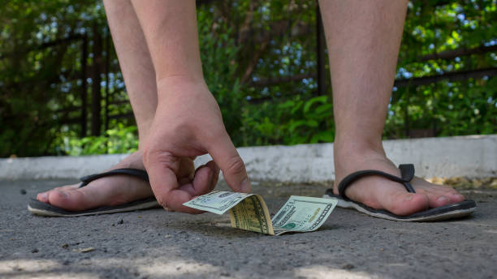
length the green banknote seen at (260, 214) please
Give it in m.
It's about 0.148 m long.
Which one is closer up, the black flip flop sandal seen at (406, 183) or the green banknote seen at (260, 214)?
the green banknote
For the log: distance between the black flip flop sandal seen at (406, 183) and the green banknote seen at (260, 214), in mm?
About 194 mm.
